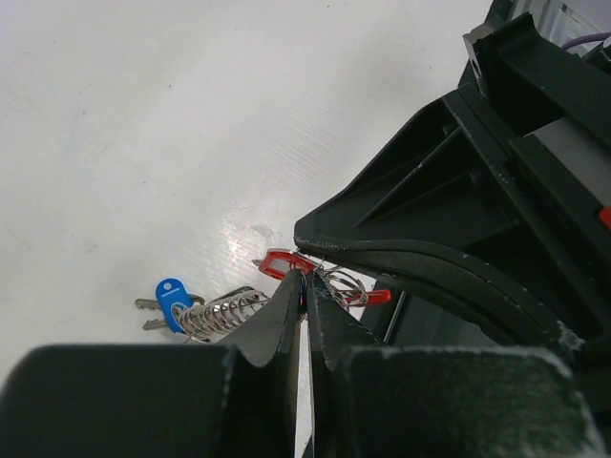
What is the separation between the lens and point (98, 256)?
29.1 cm

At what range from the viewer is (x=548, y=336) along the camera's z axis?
7.1 centimetres

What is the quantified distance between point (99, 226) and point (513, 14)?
59.0cm

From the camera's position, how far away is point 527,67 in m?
0.097

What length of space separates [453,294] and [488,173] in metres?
0.036

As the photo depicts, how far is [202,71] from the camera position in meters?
0.359

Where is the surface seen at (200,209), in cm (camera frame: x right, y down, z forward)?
(-9.3, -2.2, 32.5)

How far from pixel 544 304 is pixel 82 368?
0.256ft

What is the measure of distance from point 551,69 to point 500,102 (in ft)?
0.071

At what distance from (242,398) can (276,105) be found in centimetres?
36.8

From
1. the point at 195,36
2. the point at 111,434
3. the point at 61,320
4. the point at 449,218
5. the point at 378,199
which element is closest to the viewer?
the point at 111,434

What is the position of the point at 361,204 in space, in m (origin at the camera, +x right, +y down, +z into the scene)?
(0.021, -0.012, 0.146)

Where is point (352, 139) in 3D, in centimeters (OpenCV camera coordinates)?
(4.7, -9.9, 39.0)

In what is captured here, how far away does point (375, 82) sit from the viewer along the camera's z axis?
0.418m

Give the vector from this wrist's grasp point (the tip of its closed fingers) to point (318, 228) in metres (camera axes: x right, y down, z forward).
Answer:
(0.006, -0.020, 0.004)

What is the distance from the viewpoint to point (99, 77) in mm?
328

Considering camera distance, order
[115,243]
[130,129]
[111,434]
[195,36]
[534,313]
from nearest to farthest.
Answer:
[111,434]
[534,313]
[115,243]
[130,129]
[195,36]

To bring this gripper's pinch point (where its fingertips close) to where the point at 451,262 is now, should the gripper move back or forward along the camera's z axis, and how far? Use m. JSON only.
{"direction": "back", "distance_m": 0.057}

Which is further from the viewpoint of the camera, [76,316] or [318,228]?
[76,316]

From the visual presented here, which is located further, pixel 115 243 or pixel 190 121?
pixel 190 121

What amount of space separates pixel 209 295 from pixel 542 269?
265 millimetres

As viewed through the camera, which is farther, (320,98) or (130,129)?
(320,98)

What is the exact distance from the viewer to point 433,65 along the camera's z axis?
17.75 inches

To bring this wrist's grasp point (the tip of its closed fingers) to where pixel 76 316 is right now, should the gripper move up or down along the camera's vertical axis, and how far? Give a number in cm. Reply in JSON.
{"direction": "down", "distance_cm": 4.4}

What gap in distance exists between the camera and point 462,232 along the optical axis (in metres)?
0.109

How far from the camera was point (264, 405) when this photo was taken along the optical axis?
5.0 cm

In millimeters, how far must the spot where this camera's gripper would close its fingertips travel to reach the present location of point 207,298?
181
